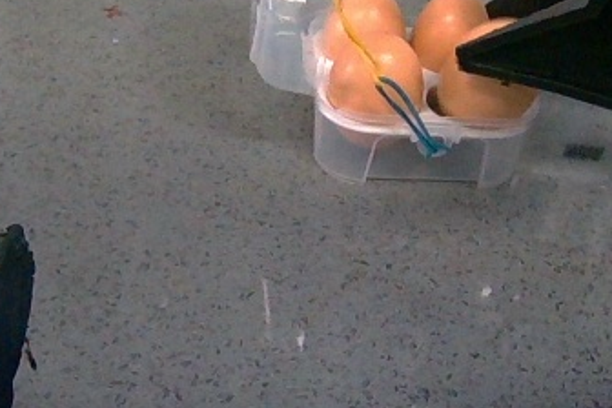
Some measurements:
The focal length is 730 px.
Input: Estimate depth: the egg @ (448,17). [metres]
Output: approximately 0.348 m
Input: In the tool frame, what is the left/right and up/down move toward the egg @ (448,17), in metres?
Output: 0.081 m to the right and 0.070 m down
